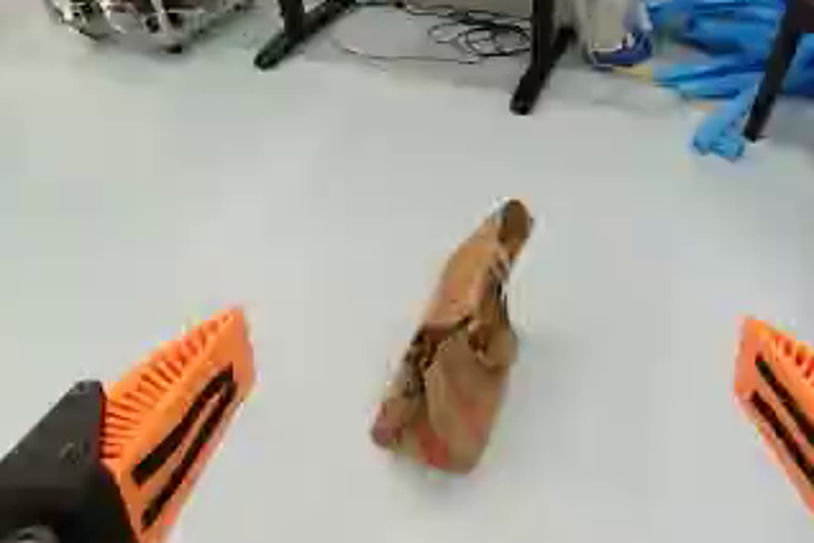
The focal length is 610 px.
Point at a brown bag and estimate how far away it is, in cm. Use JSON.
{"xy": [449, 354], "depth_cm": 89.0}
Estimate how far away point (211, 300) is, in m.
1.27
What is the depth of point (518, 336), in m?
1.22
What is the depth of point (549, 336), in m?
1.22
